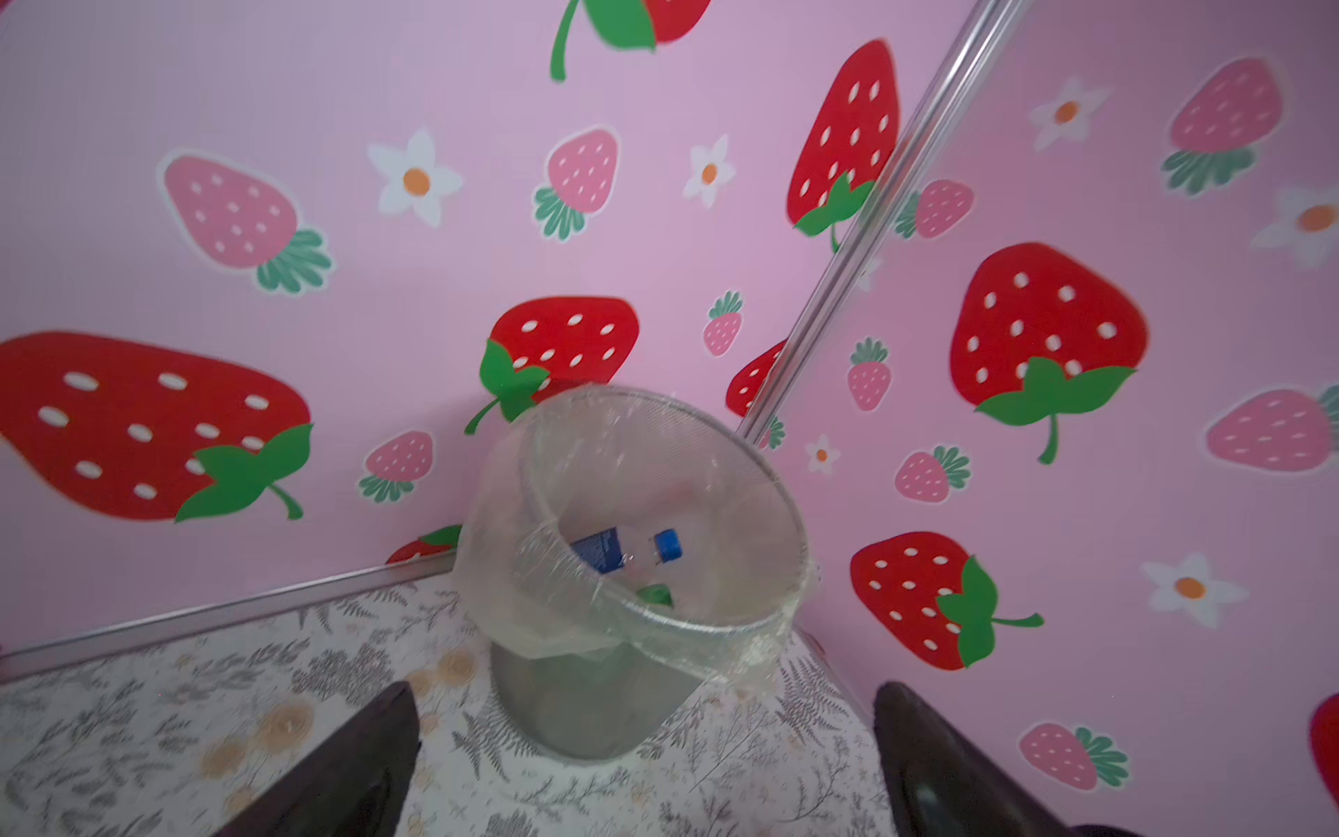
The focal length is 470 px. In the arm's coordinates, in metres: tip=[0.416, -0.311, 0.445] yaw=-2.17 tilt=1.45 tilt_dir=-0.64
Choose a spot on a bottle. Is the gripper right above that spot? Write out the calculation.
Bottle: pixel (616, 550)
Going straight down, the gripper lands: below the picture
Gap right in the picture ≈ 0.045 m
Gap up in the picture ≈ 0.258 m
Picture right, in the arm's axes = (cos(yaw), sin(yaw)) = (cos(-2.17), sin(-2.17)) = (-0.564, -0.826)
Picture up, in the arm's axes = (-sin(yaw), cos(yaw)) = (0.826, -0.564)
Move = gap right × picture right + gap up × picture up = 0.045 × (-0.564, -0.826) + 0.258 × (0.826, -0.564) = (0.188, -0.183) m
Target = tip + move = (0.416, -0.311) + (0.188, -0.183) = (0.604, -0.494) m
Distance to move = √(0.188² + (-0.183)²) = 0.262 m
Lined up (within 0.02 m)? 0.262 ≥ 0.02, so no
